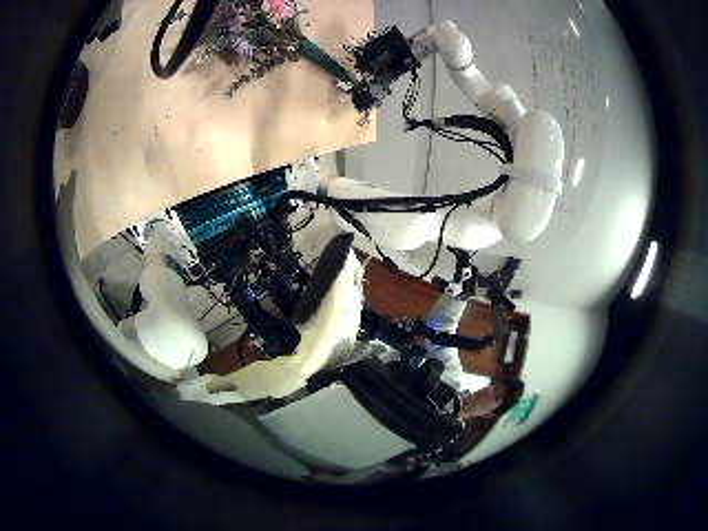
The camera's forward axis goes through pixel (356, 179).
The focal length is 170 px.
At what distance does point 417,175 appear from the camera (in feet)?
3.861

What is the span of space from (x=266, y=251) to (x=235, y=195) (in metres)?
0.169

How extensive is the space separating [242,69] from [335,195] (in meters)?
0.371

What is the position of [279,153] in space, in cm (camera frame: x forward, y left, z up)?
(42.0, 20.5, 7.0)

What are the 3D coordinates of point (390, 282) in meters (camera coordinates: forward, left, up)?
(1.380, -0.312, -0.941)

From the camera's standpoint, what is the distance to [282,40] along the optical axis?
0.293m

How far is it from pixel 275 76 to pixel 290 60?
0.191 ft

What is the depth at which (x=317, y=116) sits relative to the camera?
1.606ft

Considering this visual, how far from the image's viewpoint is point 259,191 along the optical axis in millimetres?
441

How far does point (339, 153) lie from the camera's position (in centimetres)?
159.1

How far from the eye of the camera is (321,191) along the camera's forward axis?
0.440 metres

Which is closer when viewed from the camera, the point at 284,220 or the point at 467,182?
the point at 284,220

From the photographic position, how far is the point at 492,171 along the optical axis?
0.837 meters

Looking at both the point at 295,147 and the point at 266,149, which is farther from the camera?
the point at 295,147

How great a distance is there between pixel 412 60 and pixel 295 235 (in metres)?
1.509

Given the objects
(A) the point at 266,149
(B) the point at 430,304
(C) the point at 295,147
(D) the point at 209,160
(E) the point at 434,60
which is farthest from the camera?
(B) the point at 430,304

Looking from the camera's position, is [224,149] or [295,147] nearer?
[224,149]

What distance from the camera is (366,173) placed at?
1470mm

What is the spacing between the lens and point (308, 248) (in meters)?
1.598

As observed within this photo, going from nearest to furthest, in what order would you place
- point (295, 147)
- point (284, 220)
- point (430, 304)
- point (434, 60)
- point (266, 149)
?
1. point (266, 149)
2. point (295, 147)
3. point (284, 220)
4. point (434, 60)
5. point (430, 304)

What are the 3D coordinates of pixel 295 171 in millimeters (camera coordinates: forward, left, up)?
(509, 193, 27)

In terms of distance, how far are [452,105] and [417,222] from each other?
93.3 centimetres

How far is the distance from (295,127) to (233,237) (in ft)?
1.195
